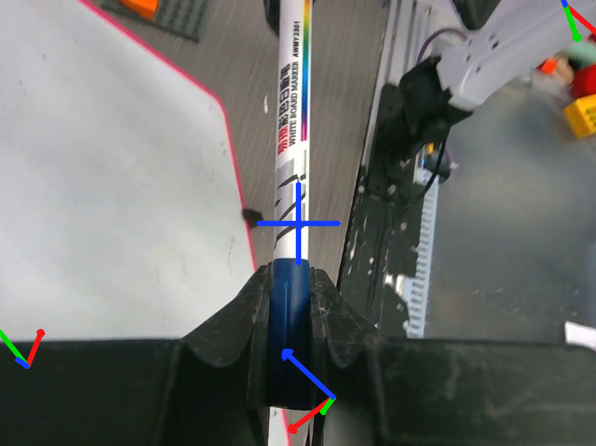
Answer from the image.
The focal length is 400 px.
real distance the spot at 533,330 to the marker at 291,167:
611 millimeters
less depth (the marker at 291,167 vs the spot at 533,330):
The marker at 291,167
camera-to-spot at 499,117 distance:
709 millimeters
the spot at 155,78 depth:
382 millimeters
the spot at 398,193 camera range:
576 millimeters
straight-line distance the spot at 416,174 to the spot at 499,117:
238 millimeters
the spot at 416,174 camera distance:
601 millimeters
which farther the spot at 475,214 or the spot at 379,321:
The spot at 475,214
